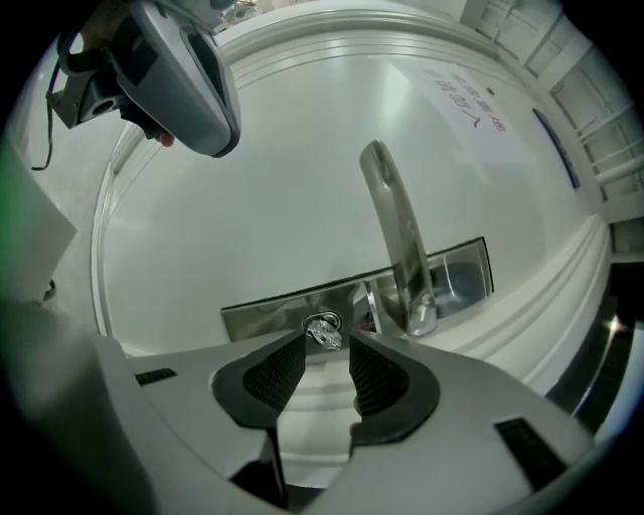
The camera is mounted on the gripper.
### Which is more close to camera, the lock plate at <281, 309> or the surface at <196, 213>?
The lock plate at <281, 309>.

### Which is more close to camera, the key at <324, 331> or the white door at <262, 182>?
The key.

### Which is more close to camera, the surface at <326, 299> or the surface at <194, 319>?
The surface at <326, 299>.

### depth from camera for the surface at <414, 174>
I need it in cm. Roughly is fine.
About 15 cm.

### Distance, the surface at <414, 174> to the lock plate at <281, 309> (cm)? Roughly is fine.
About 21 cm.

